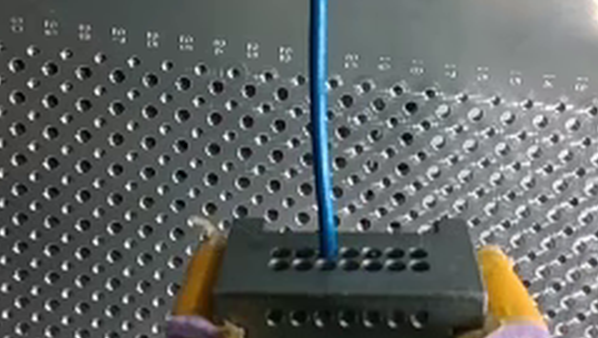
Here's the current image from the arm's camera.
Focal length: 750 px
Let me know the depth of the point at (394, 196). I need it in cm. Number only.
48.5
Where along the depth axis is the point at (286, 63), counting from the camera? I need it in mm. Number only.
458
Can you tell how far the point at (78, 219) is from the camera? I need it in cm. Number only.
49.9
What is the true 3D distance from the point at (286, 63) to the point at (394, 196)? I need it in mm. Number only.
110
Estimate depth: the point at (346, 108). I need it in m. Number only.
0.465
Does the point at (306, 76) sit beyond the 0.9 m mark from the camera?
No.
